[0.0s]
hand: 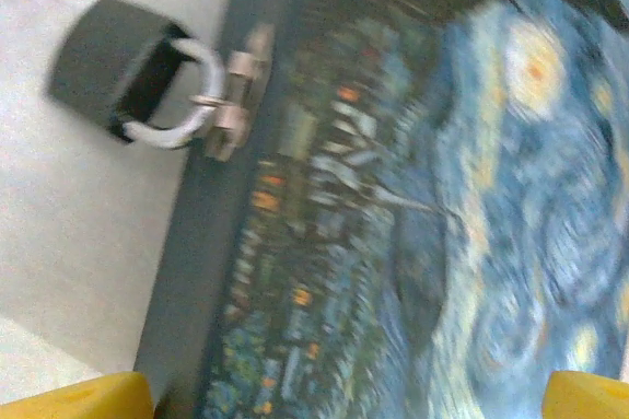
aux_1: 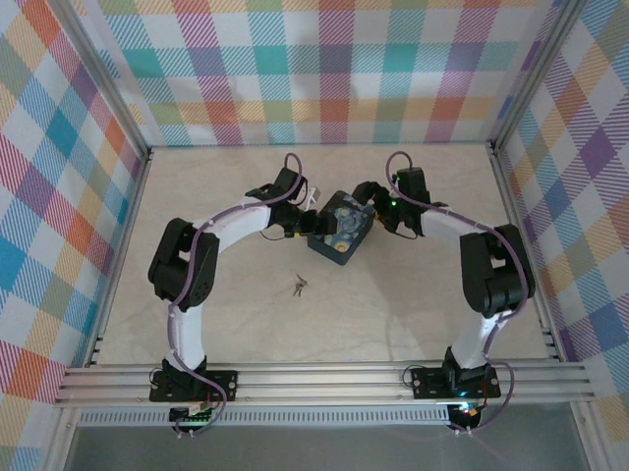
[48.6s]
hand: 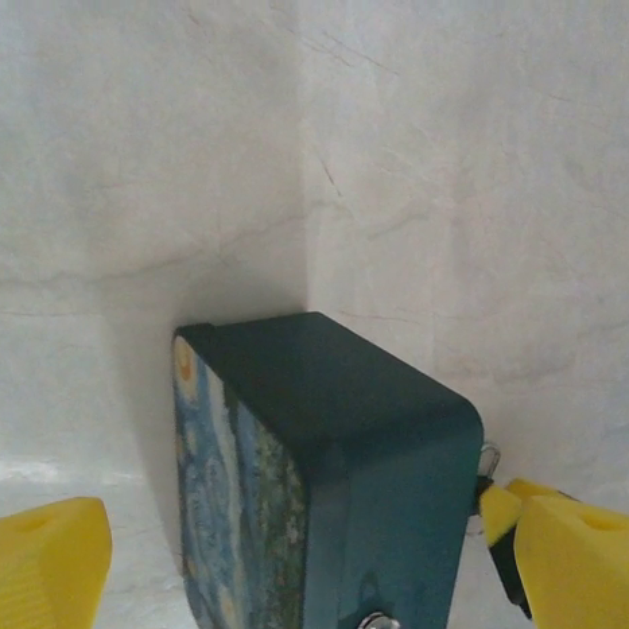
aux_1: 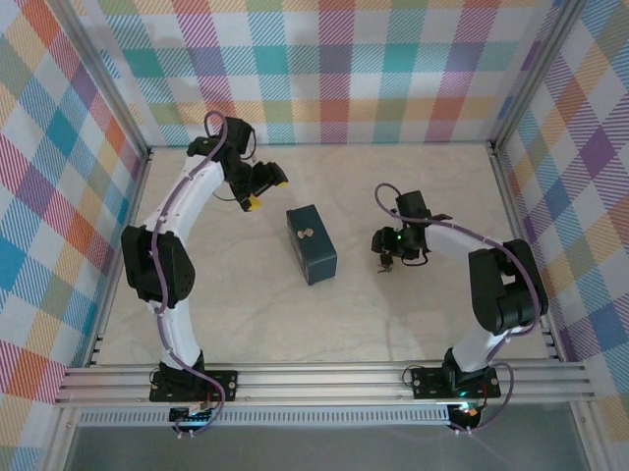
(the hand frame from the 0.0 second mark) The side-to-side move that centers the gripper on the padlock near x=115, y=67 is five centimetres to the left.
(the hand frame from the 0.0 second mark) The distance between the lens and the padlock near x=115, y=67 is ten centimetres.
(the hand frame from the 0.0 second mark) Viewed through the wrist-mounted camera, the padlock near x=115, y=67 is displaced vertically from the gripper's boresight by six centimetres up.
